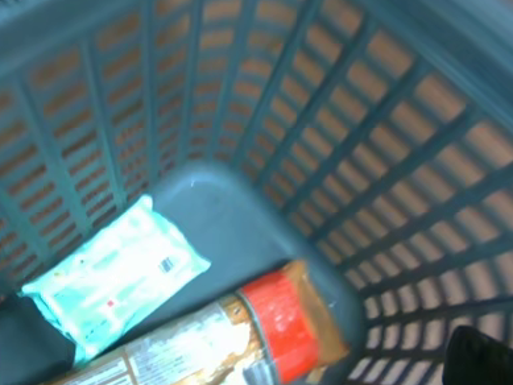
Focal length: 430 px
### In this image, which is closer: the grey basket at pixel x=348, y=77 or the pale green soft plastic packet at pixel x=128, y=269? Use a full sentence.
Between the grey basket at pixel x=348, y=77 and the pale green soft plastic packet at pixel x=128, y=269, the one more in the foreground is the grey basket.

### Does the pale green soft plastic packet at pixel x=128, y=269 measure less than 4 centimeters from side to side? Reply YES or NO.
NO

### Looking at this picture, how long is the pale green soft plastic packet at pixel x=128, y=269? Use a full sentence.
The object referred to as the pale green soft plastic packet at pixel x=128, y=269 is roughly 12 centimeters long.

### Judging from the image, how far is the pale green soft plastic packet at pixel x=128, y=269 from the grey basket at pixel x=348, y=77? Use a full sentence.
Going straight from the pale green soft plastic packet at pixel x=128, y=269 to the grey basket at pixel x=348, y=77 covers 22 centimeters.

